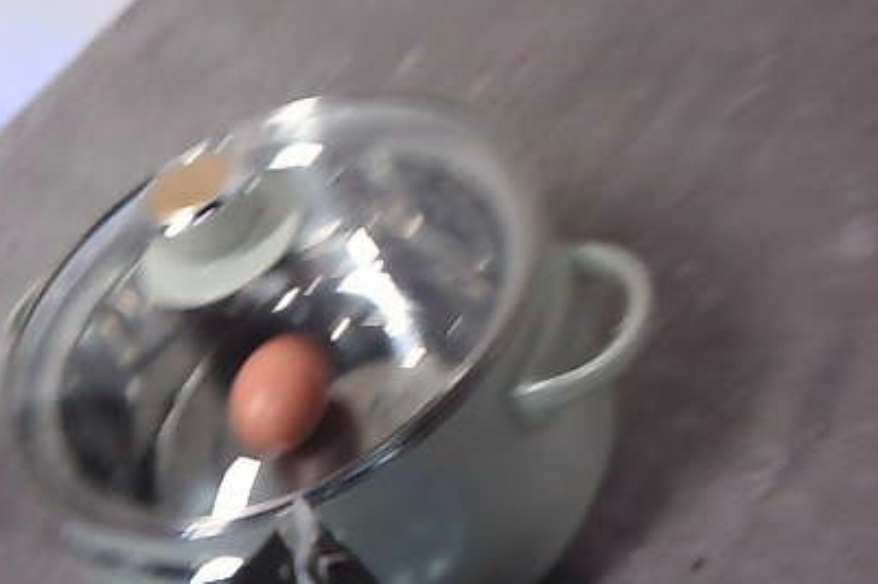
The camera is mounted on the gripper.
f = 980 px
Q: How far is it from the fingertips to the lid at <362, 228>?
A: 35.2 cm
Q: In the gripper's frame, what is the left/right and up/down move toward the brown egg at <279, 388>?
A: left 1.0 cm / down 9.5 cm
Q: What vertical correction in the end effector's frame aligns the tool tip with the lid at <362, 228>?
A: down 3.9 cm
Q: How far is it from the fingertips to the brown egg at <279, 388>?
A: 30.0 cm
